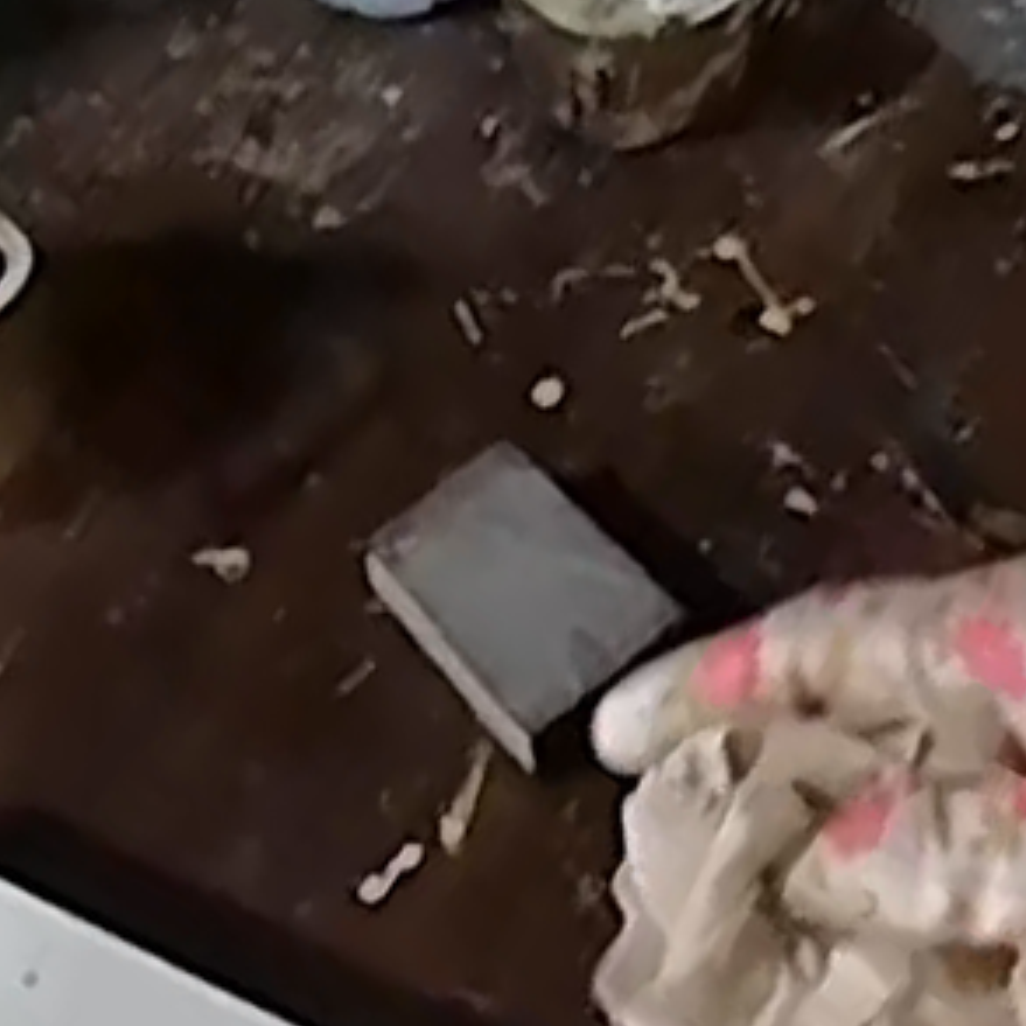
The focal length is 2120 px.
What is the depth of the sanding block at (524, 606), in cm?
51.0
